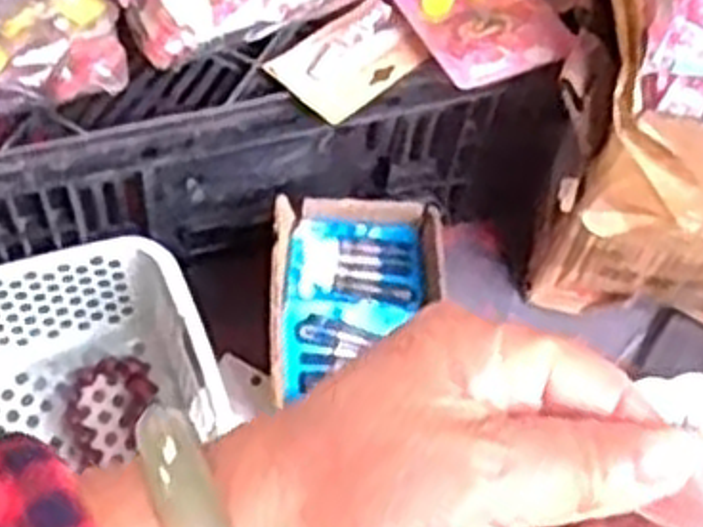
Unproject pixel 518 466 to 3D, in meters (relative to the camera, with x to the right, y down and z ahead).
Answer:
(0.036, 0.044, 0.274)

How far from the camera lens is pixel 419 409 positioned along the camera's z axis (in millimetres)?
278

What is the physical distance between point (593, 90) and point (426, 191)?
19.8 centimetres

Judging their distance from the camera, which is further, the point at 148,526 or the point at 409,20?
the point at 409,20

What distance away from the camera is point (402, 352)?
0.290m

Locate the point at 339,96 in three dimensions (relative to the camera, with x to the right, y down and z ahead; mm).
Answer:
(-7, -95, 714)

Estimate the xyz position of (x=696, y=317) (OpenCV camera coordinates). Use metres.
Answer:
(0.235, 0.037, 0.871)

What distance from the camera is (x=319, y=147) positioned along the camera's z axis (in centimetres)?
76.6

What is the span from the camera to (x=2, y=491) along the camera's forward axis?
0.888 feet

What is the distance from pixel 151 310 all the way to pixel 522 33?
1.017 ft

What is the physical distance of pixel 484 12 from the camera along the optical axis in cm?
72.1

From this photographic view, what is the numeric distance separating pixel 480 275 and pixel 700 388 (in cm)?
16.5

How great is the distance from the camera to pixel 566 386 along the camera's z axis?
0.977 feet

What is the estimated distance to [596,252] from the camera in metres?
0.775

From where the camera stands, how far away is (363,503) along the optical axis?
26.9 centimetres

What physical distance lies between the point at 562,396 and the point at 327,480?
6.2 centimetres

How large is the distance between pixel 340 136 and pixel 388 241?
0.236 feet

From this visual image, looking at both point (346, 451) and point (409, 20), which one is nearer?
point (346, 451)

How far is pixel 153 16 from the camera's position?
0.690 meters

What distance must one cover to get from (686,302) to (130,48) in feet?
1.315

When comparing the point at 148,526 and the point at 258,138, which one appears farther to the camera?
the point at 258,138
